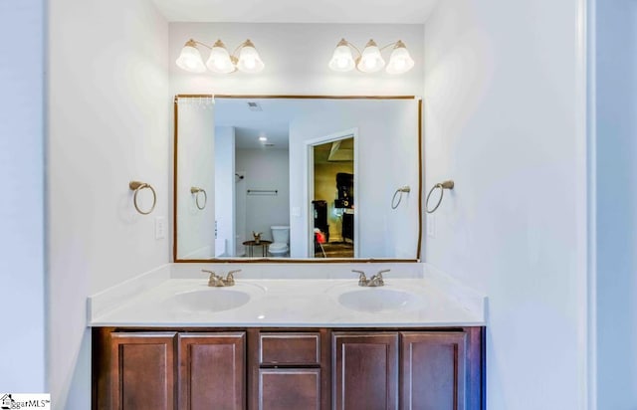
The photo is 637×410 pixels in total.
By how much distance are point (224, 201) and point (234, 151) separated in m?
0.33

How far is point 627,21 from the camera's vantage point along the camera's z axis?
74 cm

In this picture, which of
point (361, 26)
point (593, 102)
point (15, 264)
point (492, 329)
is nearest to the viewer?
point (593, 102)

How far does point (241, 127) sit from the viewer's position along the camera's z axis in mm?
1871

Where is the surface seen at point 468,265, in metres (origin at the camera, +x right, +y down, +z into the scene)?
(0.69, 0.28, 1.33)

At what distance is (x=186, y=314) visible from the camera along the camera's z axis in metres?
1.29

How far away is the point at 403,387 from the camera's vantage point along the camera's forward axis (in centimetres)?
119

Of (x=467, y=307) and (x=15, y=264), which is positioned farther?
(x=467, y=307)

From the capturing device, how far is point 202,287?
1676 millimetres

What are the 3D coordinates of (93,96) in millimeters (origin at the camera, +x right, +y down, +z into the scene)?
(-937, -453, 1199)

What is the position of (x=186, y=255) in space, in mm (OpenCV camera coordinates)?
(-833, 317, 1821)

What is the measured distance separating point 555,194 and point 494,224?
305 millimetres

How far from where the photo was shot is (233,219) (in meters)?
1.88

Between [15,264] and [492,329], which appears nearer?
[15,264]

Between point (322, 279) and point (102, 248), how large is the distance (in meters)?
1.15

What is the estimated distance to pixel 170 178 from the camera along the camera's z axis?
71.4 inches

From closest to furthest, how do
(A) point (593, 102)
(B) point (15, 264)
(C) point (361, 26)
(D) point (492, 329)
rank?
(A) point (593, 102)
(B) point (15, 264)
(D) point (492, 329)
(C) point (361, 26)

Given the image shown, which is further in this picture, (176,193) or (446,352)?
(176,193)

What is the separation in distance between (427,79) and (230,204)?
1464 mm

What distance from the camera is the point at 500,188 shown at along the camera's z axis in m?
1.09

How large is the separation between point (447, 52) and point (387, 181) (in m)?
0.77

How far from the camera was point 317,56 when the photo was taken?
1.81m

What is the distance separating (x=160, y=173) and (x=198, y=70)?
0.67 metres
